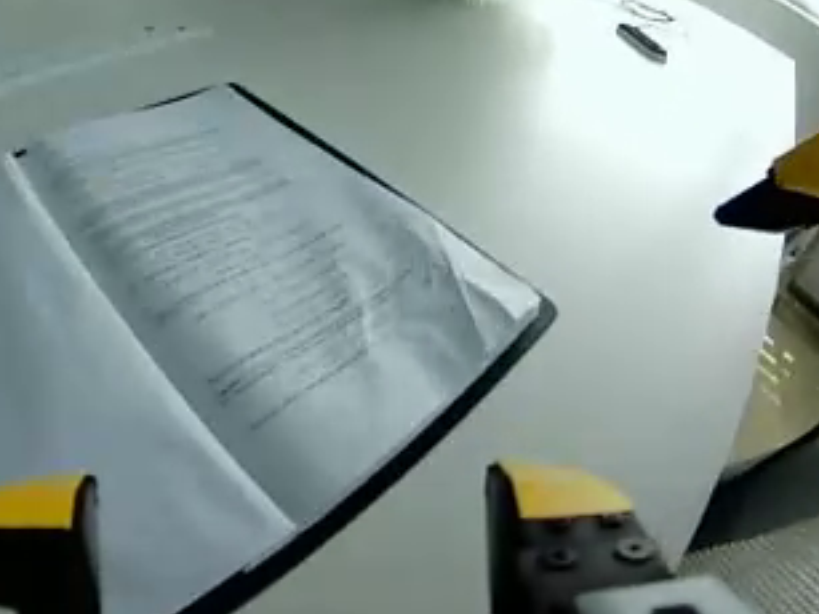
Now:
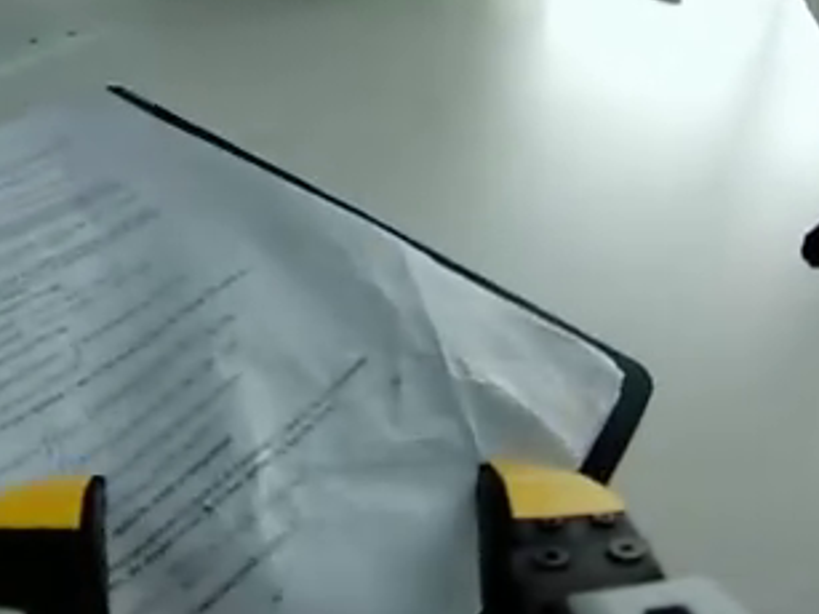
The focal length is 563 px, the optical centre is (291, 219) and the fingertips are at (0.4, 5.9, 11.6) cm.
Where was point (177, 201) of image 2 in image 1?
[302, 178]
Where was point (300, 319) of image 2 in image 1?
[379, 250]
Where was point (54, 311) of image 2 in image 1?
[238, 228]
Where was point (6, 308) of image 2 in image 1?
[209, 223]
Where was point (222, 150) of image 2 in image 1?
[323, 150]
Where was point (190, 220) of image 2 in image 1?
[312, 190]
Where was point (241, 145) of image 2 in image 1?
[332, 145]
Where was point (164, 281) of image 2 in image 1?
[301, 220]
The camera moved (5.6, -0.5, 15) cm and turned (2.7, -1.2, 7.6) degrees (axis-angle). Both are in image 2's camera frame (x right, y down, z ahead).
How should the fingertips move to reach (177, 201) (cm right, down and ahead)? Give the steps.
In image 1: (302, 178)
Lens distortion: small
Without the rotation = (302, 178) rotated by (-2.7, 1.2, -7.6) degrees = (310, 203)
Shift in x = 310 - 177 = 133 px
Pixels from centre = 310 - 291 = 19 px
Depth = (focal length × move right - pixels from centre × move ahead) / shift = (563 × 5.6 - 19 × 15) / 133 = (3152.8 - 285) / 133 = 2867.8 / 133 = 21.6 cm
Right of the camera = (x - centre x) × depth / focal length = (177 - 291) × 21.6 / 563 = -4.4 cm
Down from the camera = (y - centre y) × depth / focal length = (201 - 219) × 21.6 / 563 = -0.7 cm
From the fingertips = (right, down, depth) - fingertips = (-4.4, -0.7, 21.6) - (0.4, 5.9, 11.6) = (-4.8, -6.6, 10.0) cm
Would closing now pinch that exact spot? no
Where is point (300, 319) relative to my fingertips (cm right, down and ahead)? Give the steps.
In image 1: (379, 250)
Lens distortion: small
Without the rotation = (379, 250) rotated by (-2.7, 1.2, -7.6) degrees = (397, 264)
Shift in x = 397 - 300 = 97 px
Pixels from centre = 397 - 291 = 106 px
Depth = (focal length × move right - pixels from centre × move ahead) / shift = (563 × 5.6 - 106 × 15) / 97 = (3152.8 - 1590) / 97 = 1562.8 / 97 = 16.1 cm
Right of the camera = (x - centre x) × depth / focal length = (300 - 291) × 16.1 / 563 = 0.3 cm
Down from the camera = (y - centre y) × depth / focal length = (319 - 219) × 16.1 / 563 = 2.9 cm
From the fingertips = (right, down, depth) - fingertips = (0.3, 2.9, 16.1) - (0.4, 5.9, 11.6) = (-0.1, -3.0, 4.5) cm
Would closing now pinch that exact spot? no
